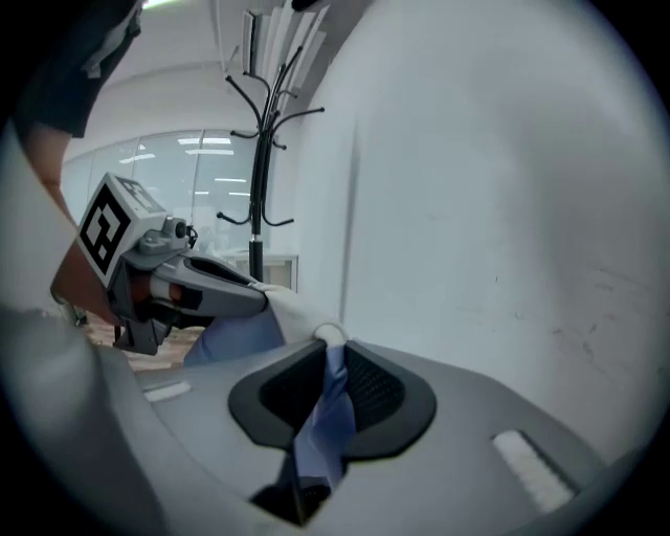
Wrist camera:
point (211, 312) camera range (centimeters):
11
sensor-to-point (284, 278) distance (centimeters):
212
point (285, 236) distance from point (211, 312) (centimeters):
216
